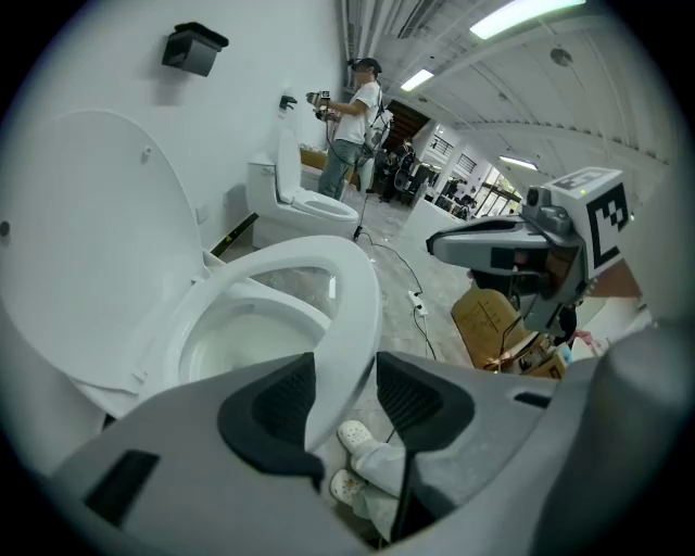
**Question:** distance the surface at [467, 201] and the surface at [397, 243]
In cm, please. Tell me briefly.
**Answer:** The Euclidean distance from the surface at [467, 201] to the surface at [397, 243] measures 442.7 cm.

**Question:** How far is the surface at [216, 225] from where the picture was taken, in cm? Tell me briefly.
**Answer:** Looking through the camera, the surface at [216, 225] is about 80.6 cm away.

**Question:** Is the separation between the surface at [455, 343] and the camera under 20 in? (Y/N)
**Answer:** N.

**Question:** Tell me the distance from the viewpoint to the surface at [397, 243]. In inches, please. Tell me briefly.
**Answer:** The z-distance from the camera to the surface at [397, 243] is 82.9 in.

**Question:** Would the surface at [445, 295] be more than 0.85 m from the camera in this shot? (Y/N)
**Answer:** Y.

